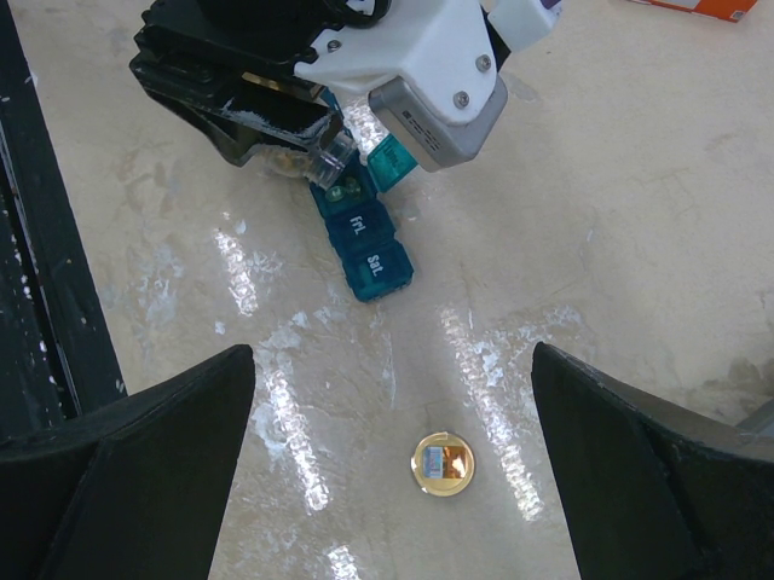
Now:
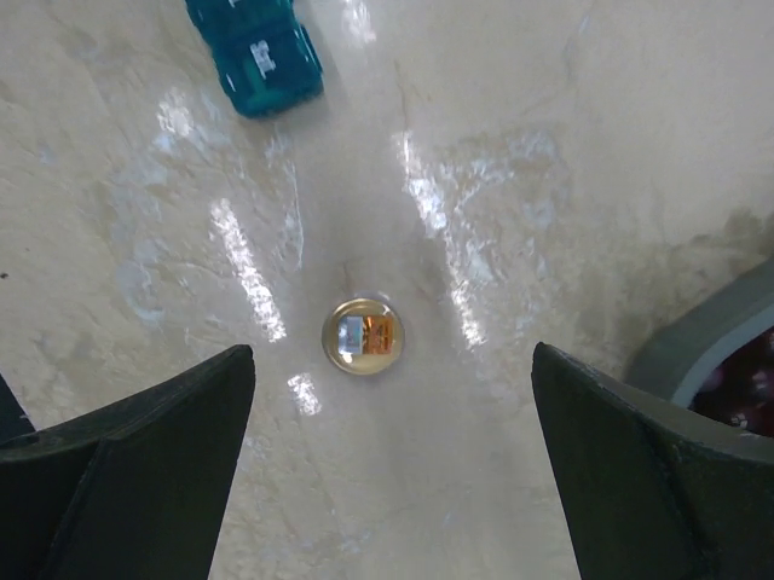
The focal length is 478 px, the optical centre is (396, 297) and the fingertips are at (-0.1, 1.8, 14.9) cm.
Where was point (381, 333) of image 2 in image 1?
[457, 461]
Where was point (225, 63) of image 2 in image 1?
[348, 267]
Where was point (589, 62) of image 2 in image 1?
[597, 258]
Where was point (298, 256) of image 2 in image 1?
[391, 400]
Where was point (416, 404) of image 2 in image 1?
[487, 526]
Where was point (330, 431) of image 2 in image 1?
[413, 551]
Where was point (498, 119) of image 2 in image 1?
[536, 298]
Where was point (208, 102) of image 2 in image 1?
[332, 292]
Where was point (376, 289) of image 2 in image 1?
[451, 426]
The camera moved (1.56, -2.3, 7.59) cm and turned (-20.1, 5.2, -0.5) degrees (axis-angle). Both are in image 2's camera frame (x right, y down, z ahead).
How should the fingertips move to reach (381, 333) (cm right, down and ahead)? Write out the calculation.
In image 1: (457, 461)
Lens distortion: small
Corrected for the turn = (457, 461) rotated by (20.1, -5.2, 0.5) degrees = (410, 287)
Shift in y = 287 - 333 = -46 px
Pixels from centre = 287 - 297 = -10 px
Depth = (focal length * move down - pixels from centre * move ahead) / shift = (478 * (-2.3) - (-10) * 7.59) / (-46) = (-1099.4 - (-75.9)) / (-46) = -1023.5 / (-46) = 22.2 cm
Right of the camera = (x - centre x) * depth / focal length = (381 - 396) * 22.2 / 478 = -0.7 cm
Down from the camera = (y - centre y) * depth / focal length = (333 - 297) * 22.2 / 478 = 1.7 cm
Offset = (right, down, depth) - fingertips = (-0.7, 1.7, 22.2) - (-0.1, 1.8, 14.9) = (-0.6, -0.1, 7.3) cm
If I closed now, would that point be between the fingertips? no
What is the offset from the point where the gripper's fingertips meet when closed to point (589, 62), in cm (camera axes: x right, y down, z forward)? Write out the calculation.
In image 1: (597, 258)
Lens distortion: small
Corrected for the turn = (597, 258) rotated by (20.1, -5.2, 0.5) degrees = (565, 83)
Shift in x = 565 - 589 = -24 px
Pixels from centre = 565 - 396 = 169 px
Depth = (focal length * move right - pixels from centre * move ahead) / shift = (478 * 1.56 - 169 * 7.59) / (-24) = (745.68 - 1282.71) / (-24) = -537.03 / (-24) = 22.4 cm
Right of the camera ~ 9.2 cm
Down from the camera ~ -11.2 cm
Offset = (right, down, depth) - fingertips = (9.2, -11.2, 22.4) - (-0.1, 1.8, 14.9) = (9.3, -13.0, 7.5) cm
If I closed now, would that point be between the fingertips? no
